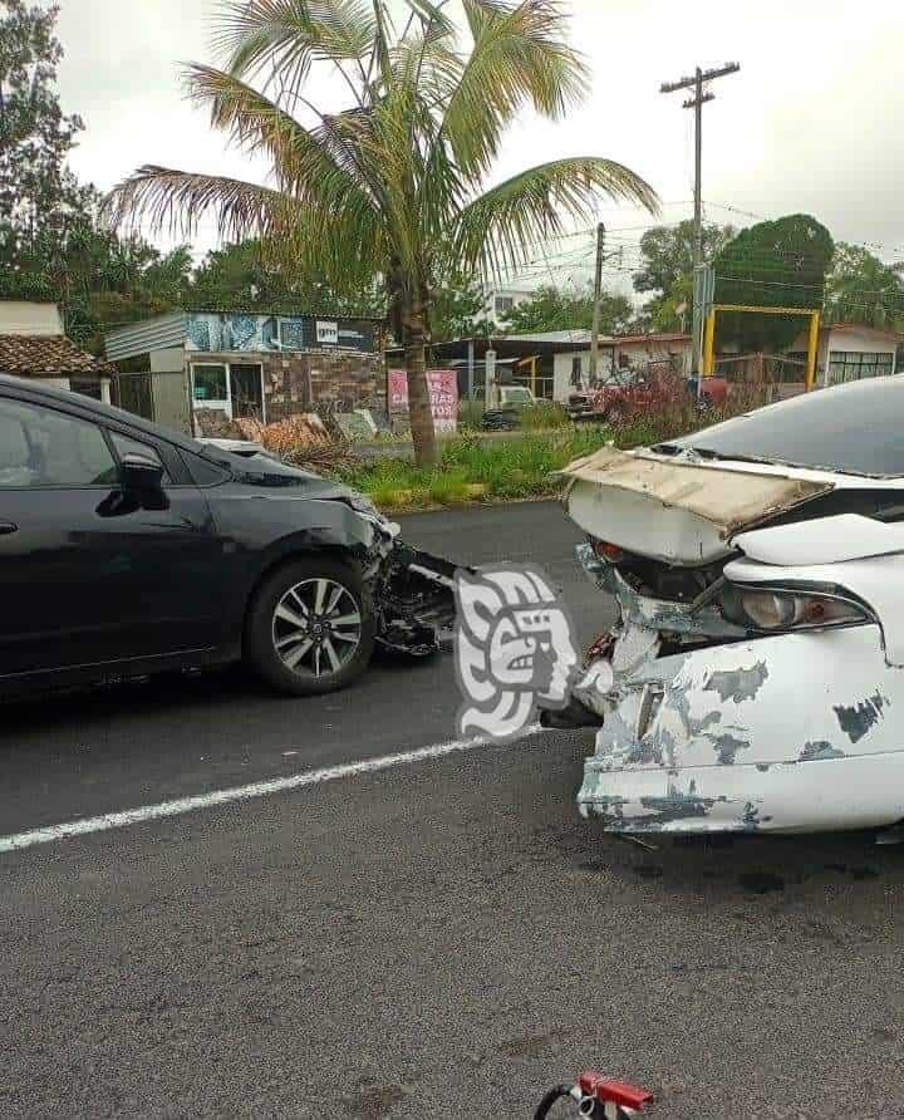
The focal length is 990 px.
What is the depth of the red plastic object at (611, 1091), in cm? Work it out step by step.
Edge pixels: (578, 1082), (650, 1105)
True size ≈ 13.6 cm
Size in the image = sqrt((650 - 578)^2 + (1105 - 1082)^2) = 76 px
Distance = focal length * true size / size in the image = 990 * 13.6 / 76 = 177.2 cm
